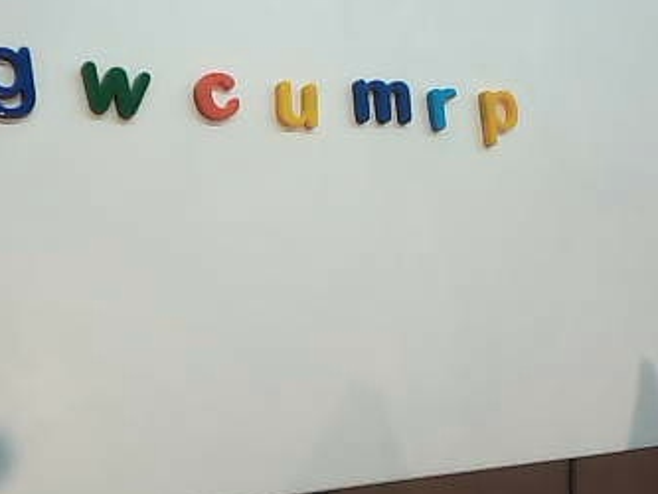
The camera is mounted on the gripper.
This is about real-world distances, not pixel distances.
The estimated distance from the point at (388, 99) to the point at (283, 431) is 18.6 cm.
The range from the camera to the point at (388, 99) is 48.9 cm.
Between the point at (68, 451) and the point at (556, 64), the one that comes first in depth is the point at (68, 451).
The camera sees the point at (168, 485) at a depth of 41.4 cm.
The point at (587, 402) lies at roughly 53.5 cm from the camera.
From the lens, the point at (346, 66) is about 48.4 cm away.
Going straight from the point at (168, 485) to the point at (346, 66) covers 23.5 cm.
The point at (283, 431) appears at a camera distance of 44.3 cm.
